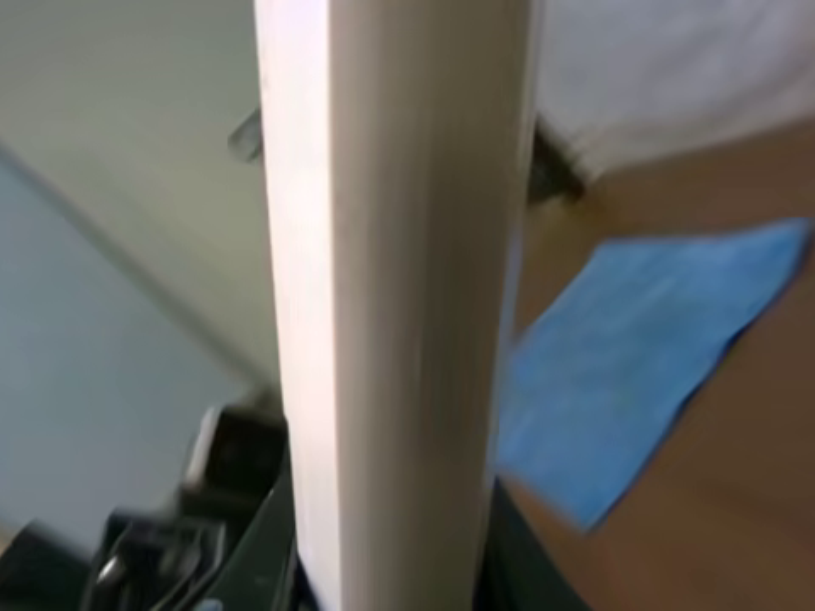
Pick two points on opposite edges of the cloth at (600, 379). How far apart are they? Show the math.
Real size ≈ 30.4 cm
Edges: (522, 480), (711, 236)
Apparent size = √((711 − 522)² + (480 − 236)²) = 309 px
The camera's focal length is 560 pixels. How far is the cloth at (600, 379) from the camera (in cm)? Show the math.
Distance = focal length × real size / apparent size = 560 × 30.4 / 309 = 55.1 cm
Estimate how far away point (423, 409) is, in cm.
6.0
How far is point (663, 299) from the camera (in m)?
0.537
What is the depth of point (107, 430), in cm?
124.0
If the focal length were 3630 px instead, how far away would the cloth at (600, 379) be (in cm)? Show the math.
Distance = focal length × real size / apparent size = 3630 × 30.4 / 309 = 357.1 cm
